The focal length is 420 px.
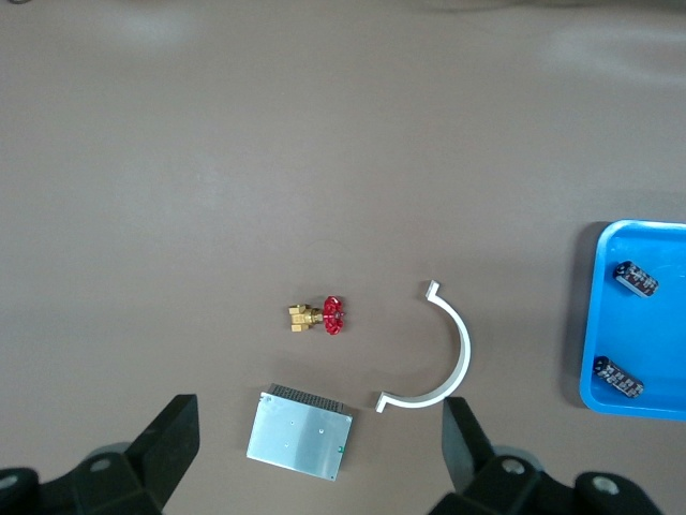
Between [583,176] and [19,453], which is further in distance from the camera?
[19,453]

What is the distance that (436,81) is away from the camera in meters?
0.564

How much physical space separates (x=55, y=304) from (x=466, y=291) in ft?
1.975

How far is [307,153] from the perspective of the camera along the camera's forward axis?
0.579 m

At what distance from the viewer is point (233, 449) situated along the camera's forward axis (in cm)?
61.6

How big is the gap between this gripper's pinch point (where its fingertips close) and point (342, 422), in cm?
43.1

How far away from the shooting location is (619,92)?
554mm

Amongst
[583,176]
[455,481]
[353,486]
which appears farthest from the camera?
[353,486]

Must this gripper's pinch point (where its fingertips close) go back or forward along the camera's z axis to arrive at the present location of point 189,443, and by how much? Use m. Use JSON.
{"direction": "back", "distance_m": 0.021}

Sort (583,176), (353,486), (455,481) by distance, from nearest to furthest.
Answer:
1. (455,481)
2. (583,176)
3. (353,486)

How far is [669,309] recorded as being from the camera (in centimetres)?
57.0

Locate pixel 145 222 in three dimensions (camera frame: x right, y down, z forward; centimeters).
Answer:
(-29.0, -5.7, 59.6)

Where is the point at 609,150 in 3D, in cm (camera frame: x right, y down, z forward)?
(35.8, -15.1, 56.0)

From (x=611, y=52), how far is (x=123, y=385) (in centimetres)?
83.3

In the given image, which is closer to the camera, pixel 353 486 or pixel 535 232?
pixel 535 232

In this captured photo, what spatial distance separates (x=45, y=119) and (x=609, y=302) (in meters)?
0.839

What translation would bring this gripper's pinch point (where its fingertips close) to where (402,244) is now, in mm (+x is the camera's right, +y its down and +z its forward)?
(89, -87, 418)

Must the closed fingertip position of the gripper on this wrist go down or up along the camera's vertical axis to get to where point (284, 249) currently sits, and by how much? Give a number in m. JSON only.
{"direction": "up", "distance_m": 0.080}

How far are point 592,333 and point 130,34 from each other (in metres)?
0.754

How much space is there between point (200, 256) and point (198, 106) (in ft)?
0.693

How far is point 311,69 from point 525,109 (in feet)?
0.978

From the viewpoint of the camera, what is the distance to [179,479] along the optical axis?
5.20 inches

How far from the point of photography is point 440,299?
561 millimetres

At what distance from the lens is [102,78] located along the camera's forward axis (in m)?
0.583

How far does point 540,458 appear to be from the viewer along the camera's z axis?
596 mm

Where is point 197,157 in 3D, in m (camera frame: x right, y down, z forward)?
(-0.210, -0.148, 0.586)

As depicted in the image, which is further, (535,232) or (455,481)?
(535,232)
